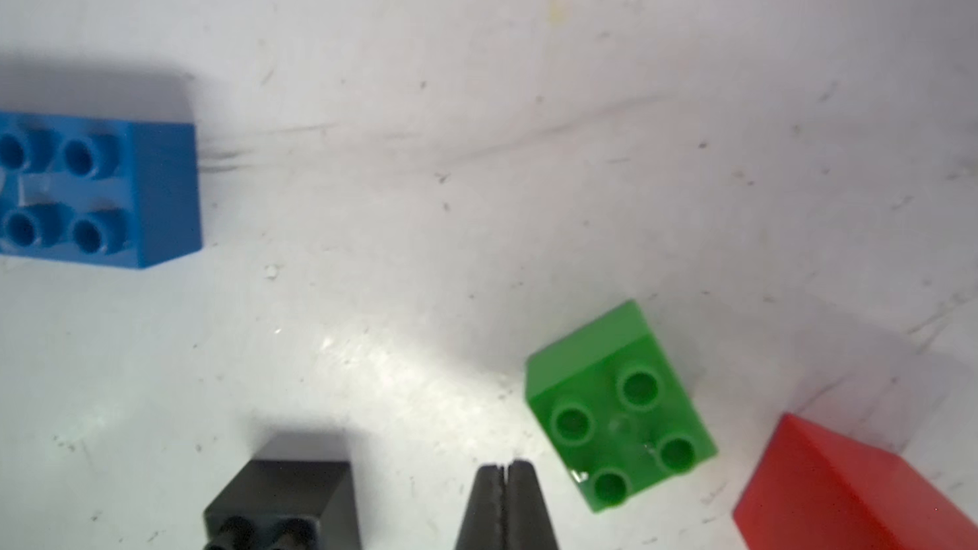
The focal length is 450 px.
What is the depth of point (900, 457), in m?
0.113
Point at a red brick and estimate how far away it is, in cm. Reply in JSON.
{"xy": [890, 533], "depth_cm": 8.1}
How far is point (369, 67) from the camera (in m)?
0.108
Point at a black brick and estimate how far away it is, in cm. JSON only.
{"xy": [280, 539], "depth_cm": 11.0}
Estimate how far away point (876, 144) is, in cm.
10.1
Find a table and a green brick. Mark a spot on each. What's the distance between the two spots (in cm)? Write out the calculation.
Table: pixel (560, 54), depth ~ 10.4 cm
Green brick: pixel (619, 407), depth ~ 10.0 cm
Gap in the image plane ~ 7.6 cm
Depth gap = 10.4 - 10.0 = 0.4 cm
Distance = sqrt(gap in the image plane**2 + depth gap**2) = sqrt(7.6**2 + 0.4**2) = 7.6 cm
